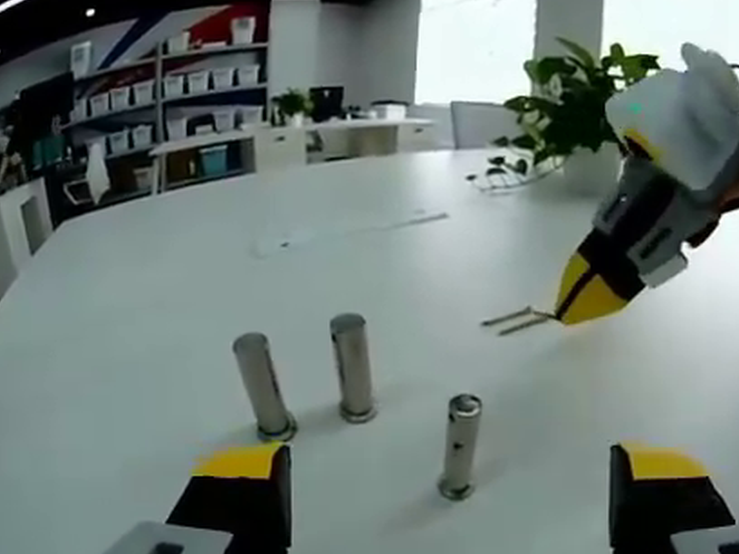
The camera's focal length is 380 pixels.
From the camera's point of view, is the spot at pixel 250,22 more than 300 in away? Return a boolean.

false

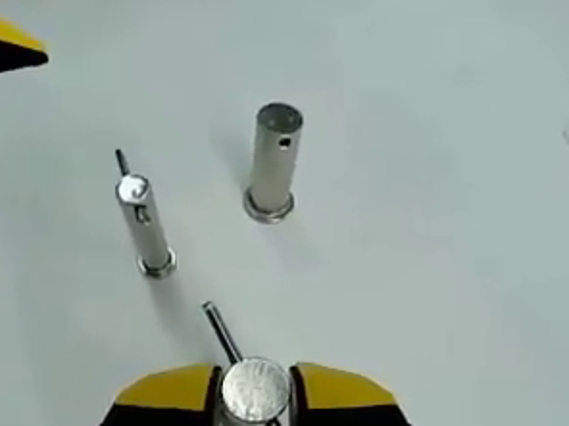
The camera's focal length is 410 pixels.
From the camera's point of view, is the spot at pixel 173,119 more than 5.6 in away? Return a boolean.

true

